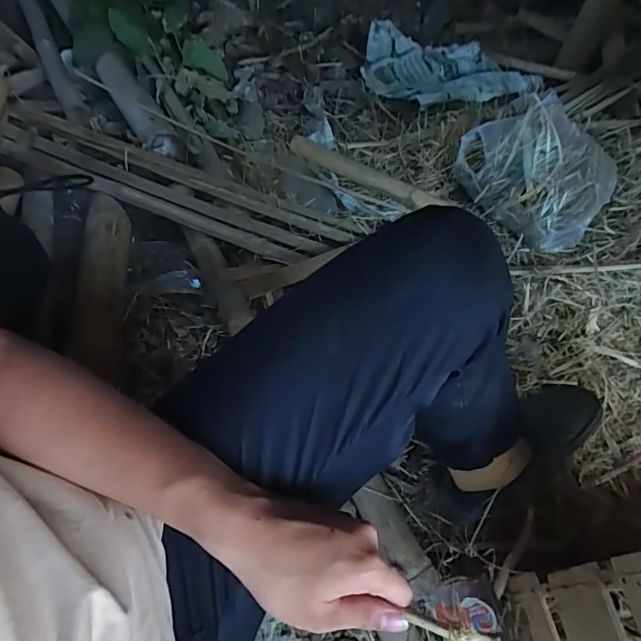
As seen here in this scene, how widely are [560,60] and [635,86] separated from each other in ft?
0.820

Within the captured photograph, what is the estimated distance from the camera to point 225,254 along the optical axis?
83.3 cm

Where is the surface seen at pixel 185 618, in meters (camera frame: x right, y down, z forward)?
(-0.099, 0.219, 0.337)

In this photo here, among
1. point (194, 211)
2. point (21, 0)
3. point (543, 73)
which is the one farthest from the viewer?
point (543, 73)

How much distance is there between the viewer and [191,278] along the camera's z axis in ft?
2.738

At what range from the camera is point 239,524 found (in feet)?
0.987

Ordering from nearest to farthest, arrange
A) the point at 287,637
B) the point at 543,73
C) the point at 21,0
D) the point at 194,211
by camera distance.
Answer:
the point at 287,637 → the point at 194,211 → the point at 21,0 → the point at 543,73

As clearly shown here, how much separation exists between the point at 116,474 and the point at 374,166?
3.078ft

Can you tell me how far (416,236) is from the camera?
1.146 ft

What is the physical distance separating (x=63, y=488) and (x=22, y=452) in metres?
0.040

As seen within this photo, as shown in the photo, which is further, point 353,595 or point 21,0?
point 21,0

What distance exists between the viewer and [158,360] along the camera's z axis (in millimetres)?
775

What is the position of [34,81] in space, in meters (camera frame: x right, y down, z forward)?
(-0.627, -0.523, 1.004)

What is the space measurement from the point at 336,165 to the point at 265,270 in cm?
39.5

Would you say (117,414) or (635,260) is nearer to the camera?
(117,414)

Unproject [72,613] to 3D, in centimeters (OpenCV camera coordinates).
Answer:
(-14.1, 16.7, 26.0)

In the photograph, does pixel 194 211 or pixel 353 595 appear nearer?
pixel 353 595

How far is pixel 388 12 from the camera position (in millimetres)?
1534

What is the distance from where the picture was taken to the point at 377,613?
308 millimetres

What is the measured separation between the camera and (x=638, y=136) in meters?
1.120

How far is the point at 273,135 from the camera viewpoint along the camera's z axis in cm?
113.7

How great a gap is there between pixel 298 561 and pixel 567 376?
69.2cm

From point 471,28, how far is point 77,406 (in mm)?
1840
